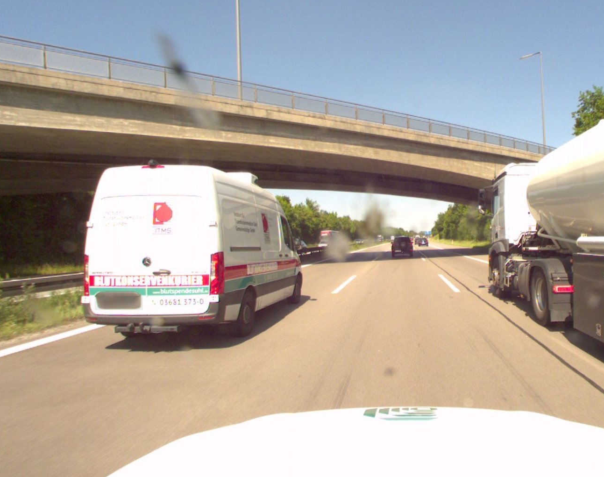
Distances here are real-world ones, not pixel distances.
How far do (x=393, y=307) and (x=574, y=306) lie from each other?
452 cm

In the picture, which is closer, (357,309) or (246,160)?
(357,309)

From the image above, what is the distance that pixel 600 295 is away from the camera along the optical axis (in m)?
5.13

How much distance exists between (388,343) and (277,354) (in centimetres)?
155

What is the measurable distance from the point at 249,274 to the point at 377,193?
3862cm

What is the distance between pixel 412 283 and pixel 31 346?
10397 millimetres

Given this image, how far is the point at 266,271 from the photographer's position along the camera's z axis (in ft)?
28.3

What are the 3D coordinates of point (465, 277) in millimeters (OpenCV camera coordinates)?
(6252, 1461, 16274)

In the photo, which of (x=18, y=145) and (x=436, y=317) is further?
(x=18, y=145)

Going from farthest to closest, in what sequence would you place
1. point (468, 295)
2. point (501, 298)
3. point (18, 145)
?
point (18, 145) → point (468, 295) → point (501, 298)

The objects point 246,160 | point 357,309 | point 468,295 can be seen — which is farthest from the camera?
point 246,160

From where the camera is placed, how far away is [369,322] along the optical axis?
317 inches

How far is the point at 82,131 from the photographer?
20.3 meters

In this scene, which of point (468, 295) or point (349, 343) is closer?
point (349, 343)

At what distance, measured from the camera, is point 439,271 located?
63.6ft

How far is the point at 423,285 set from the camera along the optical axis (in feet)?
45.7

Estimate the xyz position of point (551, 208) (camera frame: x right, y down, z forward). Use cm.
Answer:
(449, -53, 743)

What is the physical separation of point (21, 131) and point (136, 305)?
1795cm

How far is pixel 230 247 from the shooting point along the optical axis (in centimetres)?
691

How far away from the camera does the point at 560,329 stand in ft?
20.1

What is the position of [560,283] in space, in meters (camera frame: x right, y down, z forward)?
(3.96, 0.69, 6.30)

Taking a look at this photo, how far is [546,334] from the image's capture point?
6.39m

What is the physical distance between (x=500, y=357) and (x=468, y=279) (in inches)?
428
